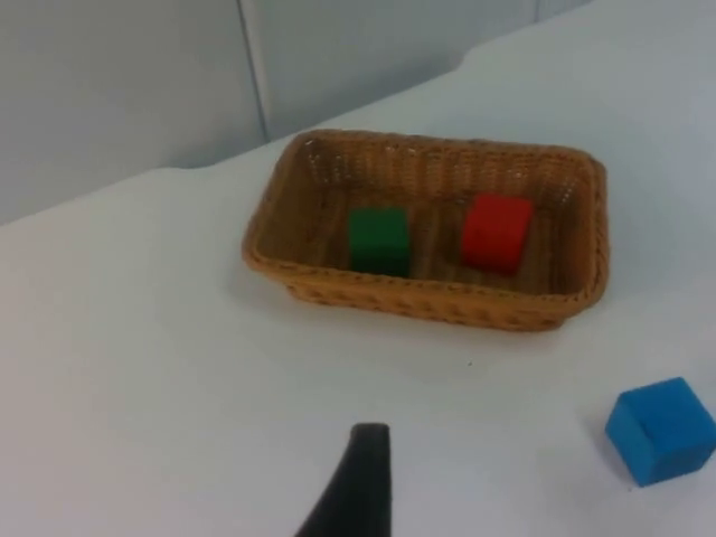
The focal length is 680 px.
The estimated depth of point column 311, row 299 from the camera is 23.4 in.
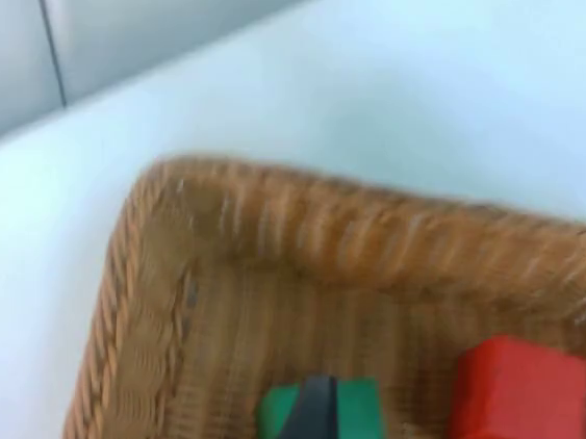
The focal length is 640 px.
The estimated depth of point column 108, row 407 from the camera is 10.3 in.
